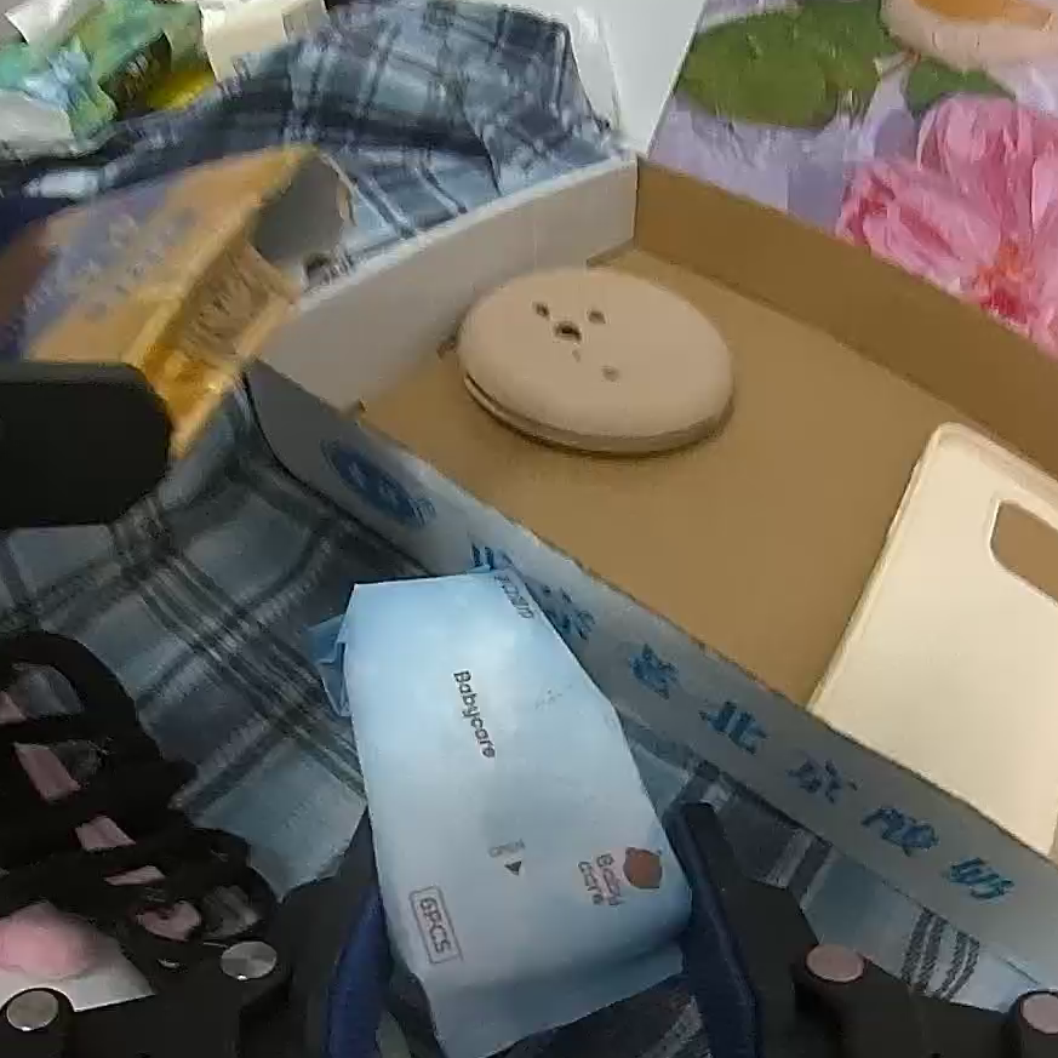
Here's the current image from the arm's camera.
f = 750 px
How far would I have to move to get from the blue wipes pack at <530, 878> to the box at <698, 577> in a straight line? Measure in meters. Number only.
0.100
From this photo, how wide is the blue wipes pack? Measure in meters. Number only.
0.040
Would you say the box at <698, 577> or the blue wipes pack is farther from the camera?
box
